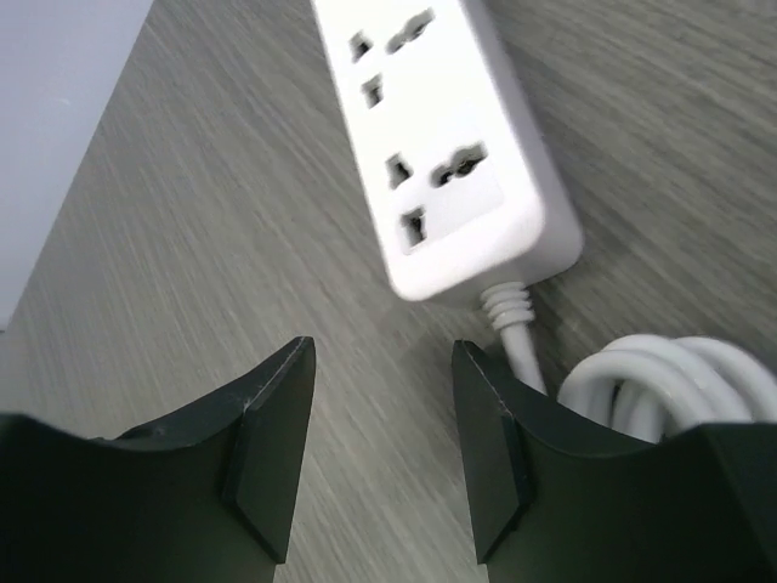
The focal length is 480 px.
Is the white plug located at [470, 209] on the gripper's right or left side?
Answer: Easy: right.
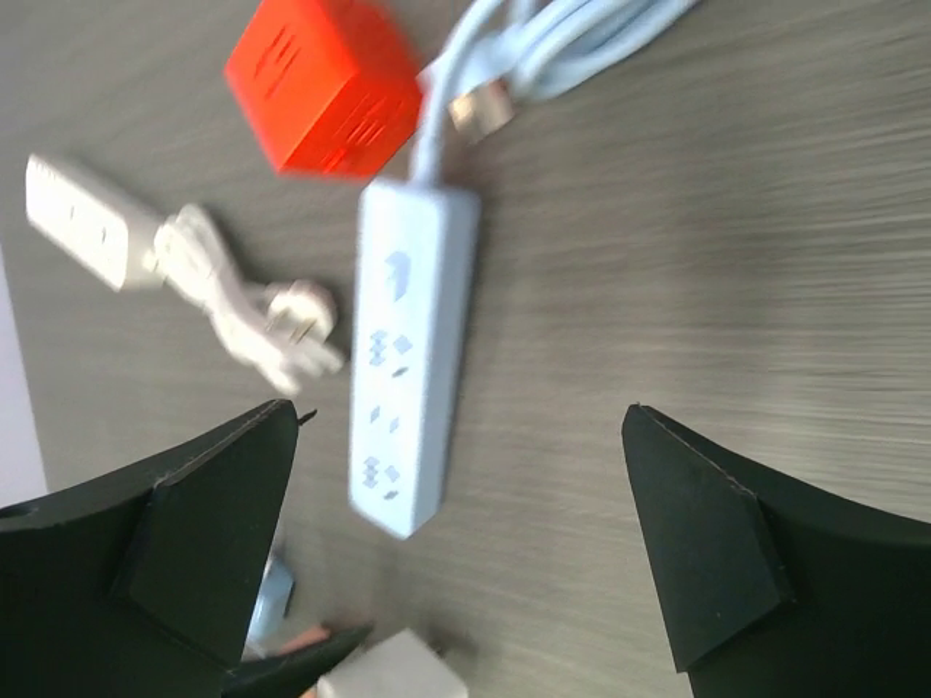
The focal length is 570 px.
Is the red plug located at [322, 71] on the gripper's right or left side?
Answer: Easy: left.
